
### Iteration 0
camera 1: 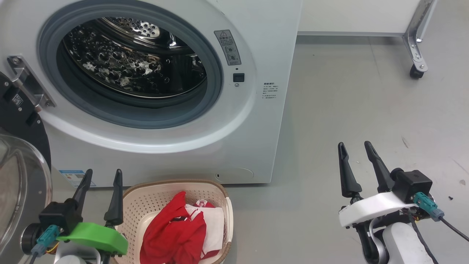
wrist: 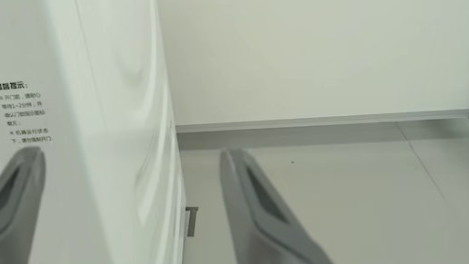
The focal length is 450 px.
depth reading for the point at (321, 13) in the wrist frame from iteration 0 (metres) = 0.849

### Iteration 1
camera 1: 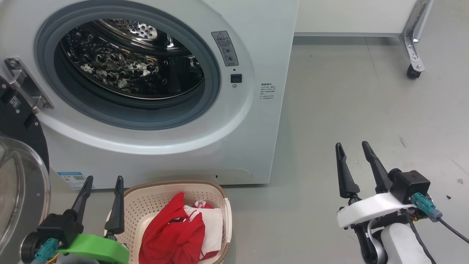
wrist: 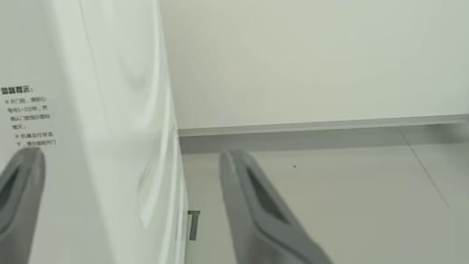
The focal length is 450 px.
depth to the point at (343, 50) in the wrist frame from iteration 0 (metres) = 0.885
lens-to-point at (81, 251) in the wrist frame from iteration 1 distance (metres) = 0.313
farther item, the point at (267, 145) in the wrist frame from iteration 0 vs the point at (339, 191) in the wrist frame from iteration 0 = point at (267, 145) in the wrist frame from iteration 0
